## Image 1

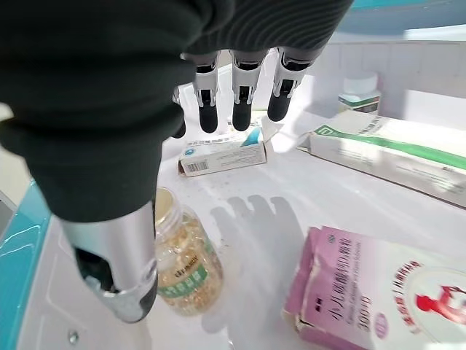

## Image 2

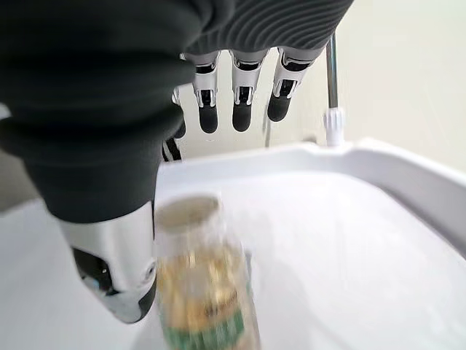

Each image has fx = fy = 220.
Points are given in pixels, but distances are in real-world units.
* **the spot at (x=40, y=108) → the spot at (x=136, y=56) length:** 2.1 cm
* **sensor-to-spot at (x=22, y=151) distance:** 4.5 cm
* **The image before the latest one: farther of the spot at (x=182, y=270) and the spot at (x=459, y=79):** the spot at (x=459, y=79)
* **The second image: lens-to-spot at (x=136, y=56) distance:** 4.4 cm
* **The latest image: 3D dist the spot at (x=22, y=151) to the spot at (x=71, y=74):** 1.9 cm
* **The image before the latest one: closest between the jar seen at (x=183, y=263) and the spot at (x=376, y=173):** the jar seen at (x=183, y=263)
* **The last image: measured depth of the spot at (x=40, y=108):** 4.3 cm
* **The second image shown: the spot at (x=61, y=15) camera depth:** 3.6 cm
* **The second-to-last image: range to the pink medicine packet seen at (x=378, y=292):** 13.6 cm
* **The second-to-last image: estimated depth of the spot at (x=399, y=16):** 21.3 cm
